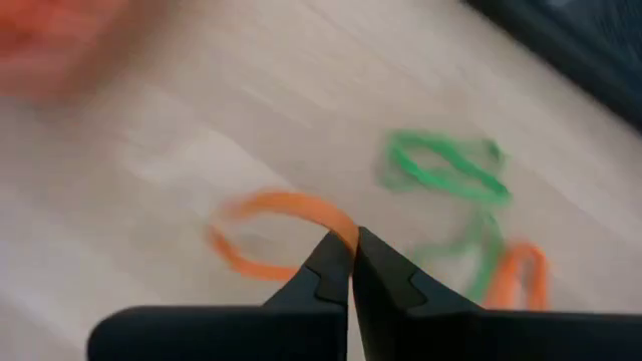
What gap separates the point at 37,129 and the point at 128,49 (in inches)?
2.67

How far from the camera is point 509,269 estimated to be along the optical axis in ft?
0.63

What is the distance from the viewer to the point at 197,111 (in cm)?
18.9

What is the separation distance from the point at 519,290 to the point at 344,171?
0.13 meters

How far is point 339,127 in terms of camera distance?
0.19 meters

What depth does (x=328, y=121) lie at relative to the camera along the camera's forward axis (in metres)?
0.19

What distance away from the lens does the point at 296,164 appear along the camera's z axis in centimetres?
19.1

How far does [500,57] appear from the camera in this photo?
0.20 m

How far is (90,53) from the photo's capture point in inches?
7.01

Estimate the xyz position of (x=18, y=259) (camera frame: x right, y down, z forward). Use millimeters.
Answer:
(-167, 43, 177)

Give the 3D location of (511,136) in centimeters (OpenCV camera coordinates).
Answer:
(11.7, -2.7, 20.1)

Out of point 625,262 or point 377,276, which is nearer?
point 377,276

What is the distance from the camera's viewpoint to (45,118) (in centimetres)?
18.2

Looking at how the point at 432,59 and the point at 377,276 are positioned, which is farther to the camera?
the point at 432,59

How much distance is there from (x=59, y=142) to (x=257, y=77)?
11.7 cm

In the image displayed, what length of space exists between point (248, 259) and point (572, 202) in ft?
0.66

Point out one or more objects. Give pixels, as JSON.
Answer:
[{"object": "orange rubber band", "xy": [276, 236]}]

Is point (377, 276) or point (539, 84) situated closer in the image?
point (377, 276)
